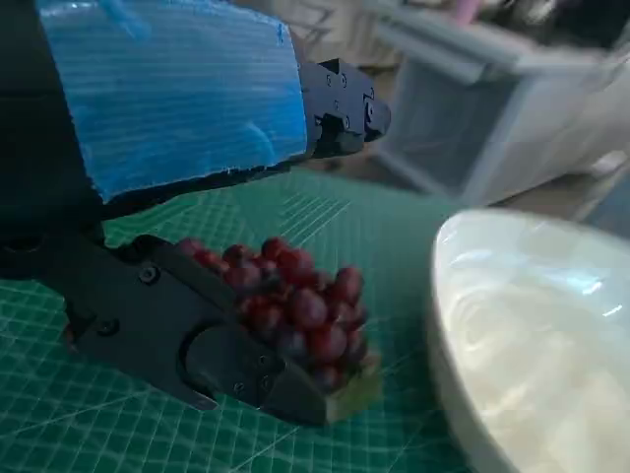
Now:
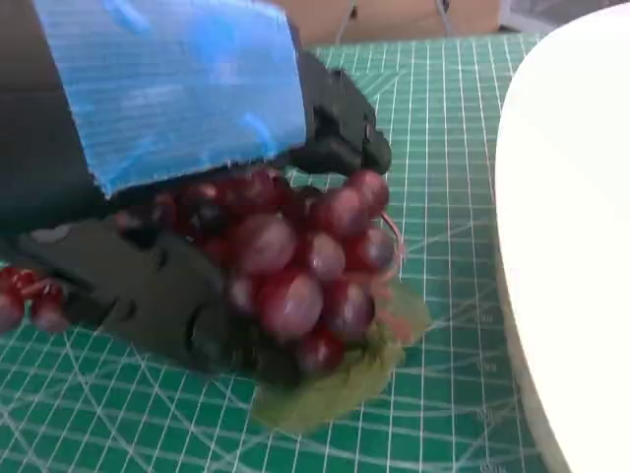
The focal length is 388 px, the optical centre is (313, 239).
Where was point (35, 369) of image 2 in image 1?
[94, 384]
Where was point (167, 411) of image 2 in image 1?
[217, 418]
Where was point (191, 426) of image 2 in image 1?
[237, 428]
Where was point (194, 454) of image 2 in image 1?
[243, 446]
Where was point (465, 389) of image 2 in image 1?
[403, 408]
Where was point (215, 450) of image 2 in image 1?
[258, 443]
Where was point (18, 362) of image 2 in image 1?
[74, 378]
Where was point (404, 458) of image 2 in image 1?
[375, 445]
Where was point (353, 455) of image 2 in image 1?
[347, 444]
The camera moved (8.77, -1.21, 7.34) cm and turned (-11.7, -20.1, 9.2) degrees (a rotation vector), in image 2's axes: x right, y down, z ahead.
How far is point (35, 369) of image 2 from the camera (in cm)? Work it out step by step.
In image 1: (94, 384)
Lens distortion: small
Without the rotation = (94, 384) rotated by (11.7, 20.1, -9.2) degrees = (271, 306)
Shift in x = 271 − 35 = 236 px
Pixels from centre = 271 − 313 = -42 px
Depth = (focal length × move right − pixels from centre × move ahead) / shift = (388 × 8.77 − (-42) × 7.34) / 236 = (3402.76 − (-308.28)) / 236 = 3711.04 / 236 = 15.7 cm
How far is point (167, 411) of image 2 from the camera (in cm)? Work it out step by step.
In image 1: (217, 418)
Lens distortion: small
Without the rotation = (217, 418) rotated by (11.7, 20.1, -9.2) degrees = (378, 328)
Shift in x = 378 − 167 = 211 px
Pixels from centre = 378 − 313 = 65 px
Depth = (focal length × move right − pixels from centre × move ahead) / shift = (388 × 8.77 − 65 × 7.34) / 211 = (3402.76 − 477.1) / 211 = 2925.66 / 211 = 13.9 cm
